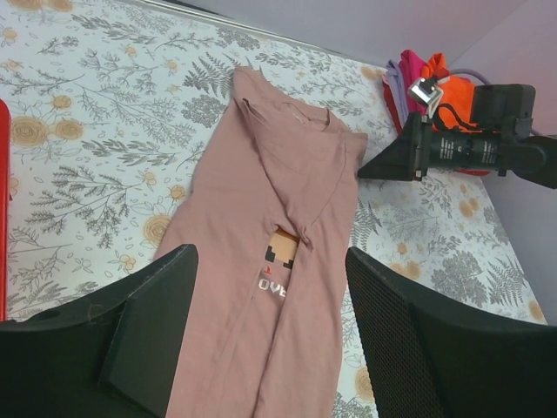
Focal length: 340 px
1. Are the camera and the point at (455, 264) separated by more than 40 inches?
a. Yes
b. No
b
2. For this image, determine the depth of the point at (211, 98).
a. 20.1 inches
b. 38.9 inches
a
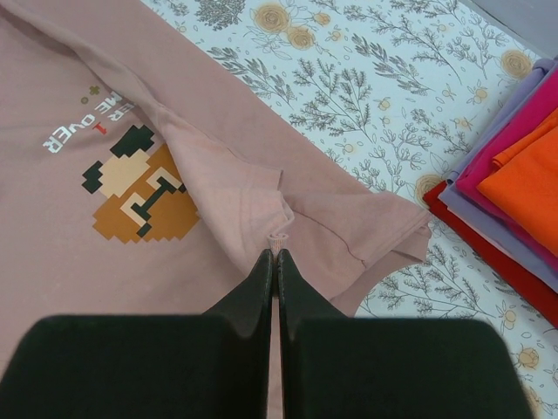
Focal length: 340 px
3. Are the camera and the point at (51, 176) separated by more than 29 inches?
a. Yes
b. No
b
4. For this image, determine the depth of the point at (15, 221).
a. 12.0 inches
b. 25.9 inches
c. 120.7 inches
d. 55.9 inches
a
